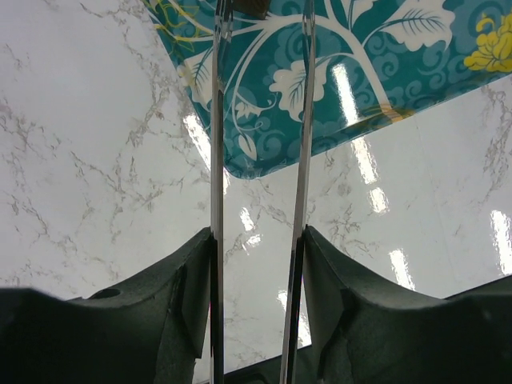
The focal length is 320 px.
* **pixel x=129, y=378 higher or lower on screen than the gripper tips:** Lower.
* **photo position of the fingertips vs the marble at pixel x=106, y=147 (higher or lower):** Lower.
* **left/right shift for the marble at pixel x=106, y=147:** Left: 13.4cm.
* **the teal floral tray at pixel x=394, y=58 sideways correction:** Right: 10.9cm.
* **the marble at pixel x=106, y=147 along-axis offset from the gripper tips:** 12.5cm.
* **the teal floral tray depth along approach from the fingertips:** 16.3cm.
